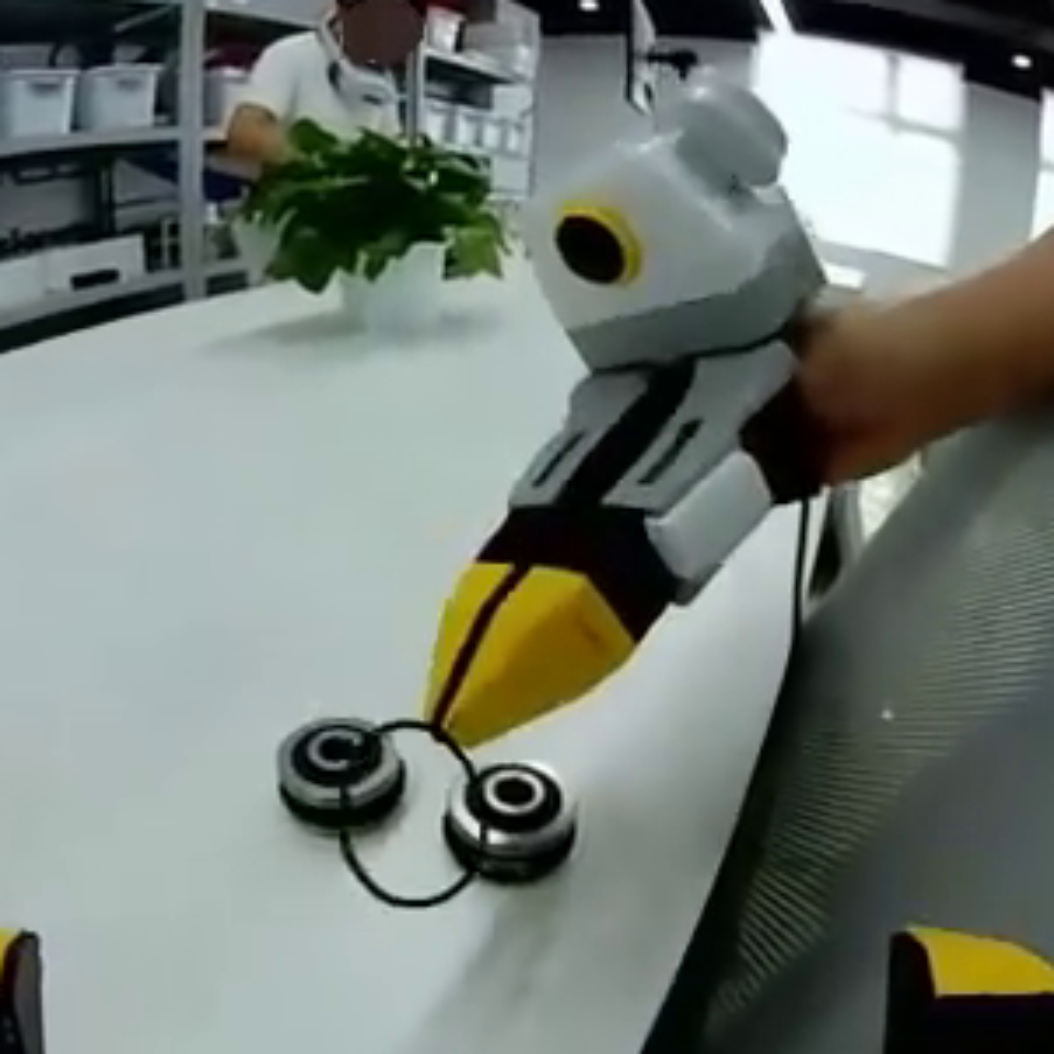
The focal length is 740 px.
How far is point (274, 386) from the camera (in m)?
0.727
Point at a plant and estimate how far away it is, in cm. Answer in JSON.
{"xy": [348, 204], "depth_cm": 83.4}
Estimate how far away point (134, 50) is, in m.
2.139
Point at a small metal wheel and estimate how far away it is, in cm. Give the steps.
Pixel: (512, 821)
Edges: (446, 822), (572, 822)
Span in pixels = 572 - 446 = 126 px
True span: about 4.0 cm
Depth = focal length * true span / span in pixels = 740 * 4.0 / 126 = 23.5 cm
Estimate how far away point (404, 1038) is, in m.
0.175
